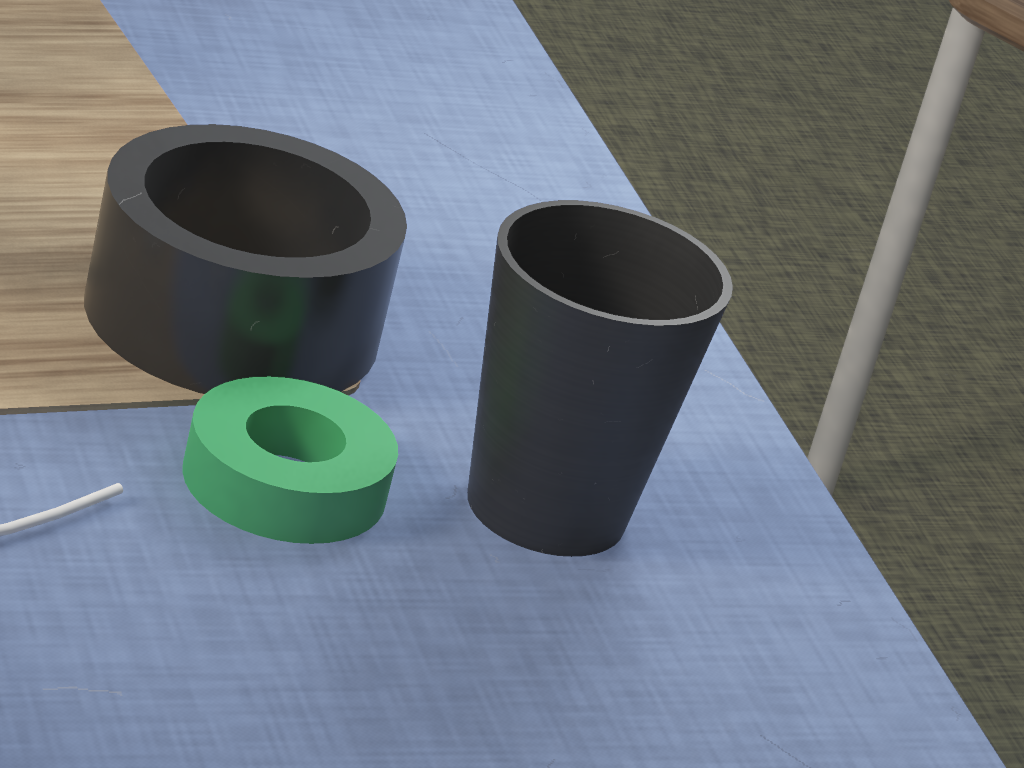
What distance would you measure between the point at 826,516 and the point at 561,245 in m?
0.14

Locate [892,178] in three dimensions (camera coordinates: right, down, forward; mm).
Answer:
(366, -198, 3209)

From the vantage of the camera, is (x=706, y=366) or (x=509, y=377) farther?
(x=706, y=366)

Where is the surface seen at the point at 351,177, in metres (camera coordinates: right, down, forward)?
(-0.054, -0.070, 1.129)

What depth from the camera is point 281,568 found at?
3.320 feet

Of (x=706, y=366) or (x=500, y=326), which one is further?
(x=706, y=366)

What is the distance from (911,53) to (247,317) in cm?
248.4

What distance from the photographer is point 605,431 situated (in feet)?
3.35

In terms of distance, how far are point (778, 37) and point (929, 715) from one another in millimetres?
2459

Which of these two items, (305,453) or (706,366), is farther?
(706,366)

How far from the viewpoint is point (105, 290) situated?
1090 millimetres

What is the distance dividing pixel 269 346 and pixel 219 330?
0.02 metres

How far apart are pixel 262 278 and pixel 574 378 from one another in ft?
0.38

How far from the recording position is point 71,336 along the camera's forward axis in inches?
43.06

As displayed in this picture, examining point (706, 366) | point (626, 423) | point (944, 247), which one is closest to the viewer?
point (626, 423)

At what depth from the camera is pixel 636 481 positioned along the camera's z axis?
104.6 centimetres

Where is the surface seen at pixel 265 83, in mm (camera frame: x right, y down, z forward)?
(-95, -116, 1290)

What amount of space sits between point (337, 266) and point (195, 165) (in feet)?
0.27

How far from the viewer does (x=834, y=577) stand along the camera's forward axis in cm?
107.9

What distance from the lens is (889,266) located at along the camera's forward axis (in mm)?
2550

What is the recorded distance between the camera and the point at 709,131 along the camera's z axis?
320.5 cm

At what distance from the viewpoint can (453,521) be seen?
1.06m

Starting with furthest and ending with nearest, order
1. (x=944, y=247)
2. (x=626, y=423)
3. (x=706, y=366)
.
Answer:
(x=944, y=247) > (x=706, y=366) > (x=626, y=423)
